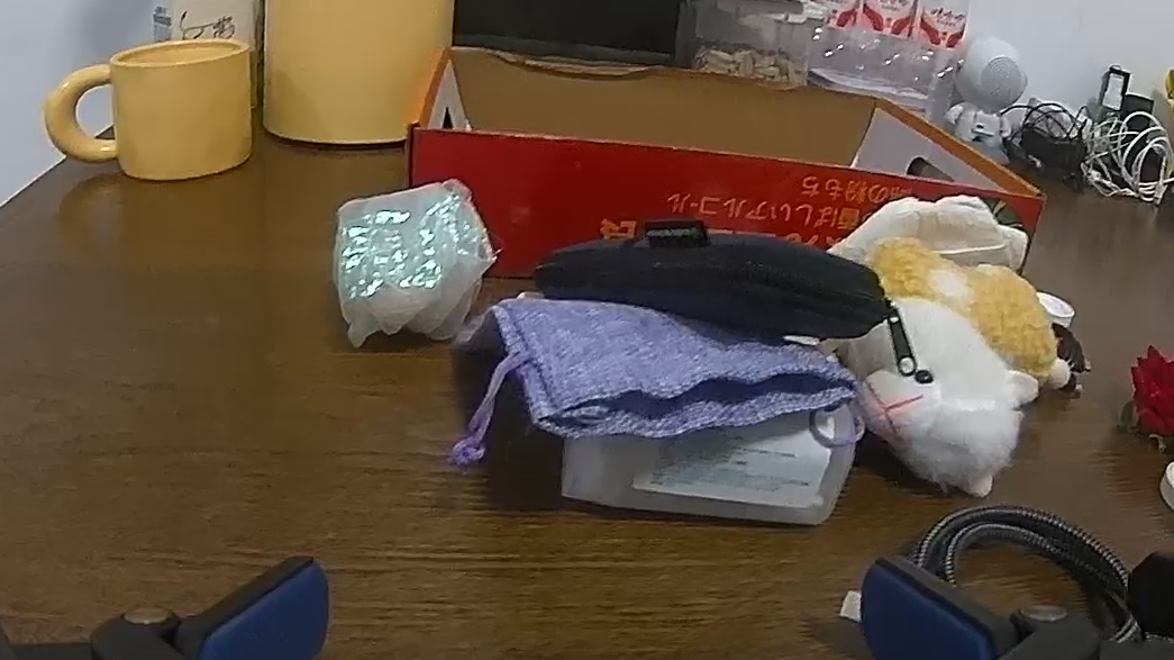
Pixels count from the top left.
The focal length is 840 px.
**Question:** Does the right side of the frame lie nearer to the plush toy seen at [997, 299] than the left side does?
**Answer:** Yes

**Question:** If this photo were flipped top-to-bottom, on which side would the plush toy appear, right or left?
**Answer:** Right

